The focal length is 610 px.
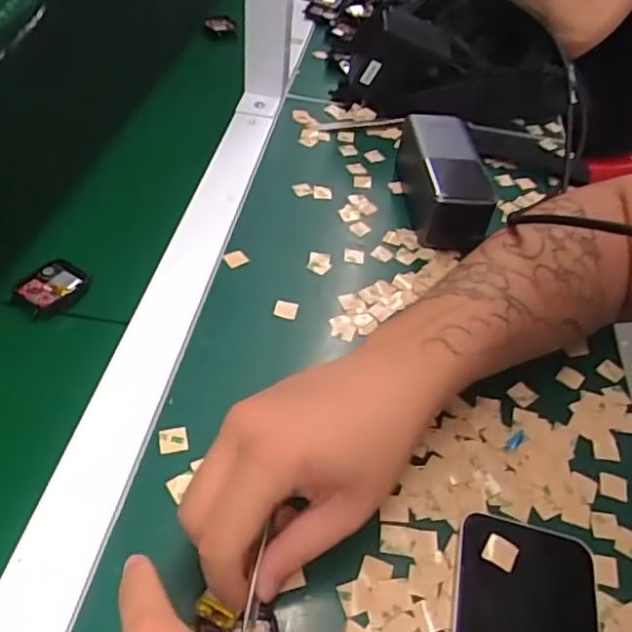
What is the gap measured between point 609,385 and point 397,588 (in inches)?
8.55

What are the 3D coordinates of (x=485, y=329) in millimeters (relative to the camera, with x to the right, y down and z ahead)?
(92, 7, 333)

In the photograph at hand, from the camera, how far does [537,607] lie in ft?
1.225

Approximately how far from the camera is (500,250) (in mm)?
378

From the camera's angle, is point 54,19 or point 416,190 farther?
point 54,19

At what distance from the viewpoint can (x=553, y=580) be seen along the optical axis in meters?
0.379

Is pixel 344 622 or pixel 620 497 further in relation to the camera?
pixel 620 497

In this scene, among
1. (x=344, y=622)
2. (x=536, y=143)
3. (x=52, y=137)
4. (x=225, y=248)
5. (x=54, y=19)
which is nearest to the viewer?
(x=344, y=622)

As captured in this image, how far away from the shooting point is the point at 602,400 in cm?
40.7

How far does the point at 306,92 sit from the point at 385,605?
53.6 cm

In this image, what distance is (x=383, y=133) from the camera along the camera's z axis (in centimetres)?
61.7

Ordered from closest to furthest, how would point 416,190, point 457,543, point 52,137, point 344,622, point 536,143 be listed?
1. point 344,622
2. point 457,543
3. point 416,190
4. point 536,143
5. point 52,137

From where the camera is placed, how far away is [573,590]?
0.375 meters

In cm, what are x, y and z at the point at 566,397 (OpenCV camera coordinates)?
(16.7, 5.4, 40.7)

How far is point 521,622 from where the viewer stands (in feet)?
1.215

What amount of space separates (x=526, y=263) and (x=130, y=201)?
60.3cm

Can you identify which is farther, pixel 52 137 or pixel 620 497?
pixel 52 137

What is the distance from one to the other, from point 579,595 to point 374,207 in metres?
0.327

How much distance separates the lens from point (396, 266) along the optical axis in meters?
0.485

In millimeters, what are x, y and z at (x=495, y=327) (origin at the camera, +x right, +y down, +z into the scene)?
(99, 6, 337)

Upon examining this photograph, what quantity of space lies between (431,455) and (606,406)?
13.3cm

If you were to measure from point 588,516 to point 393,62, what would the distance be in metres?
0.444

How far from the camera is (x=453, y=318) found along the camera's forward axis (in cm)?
32.7
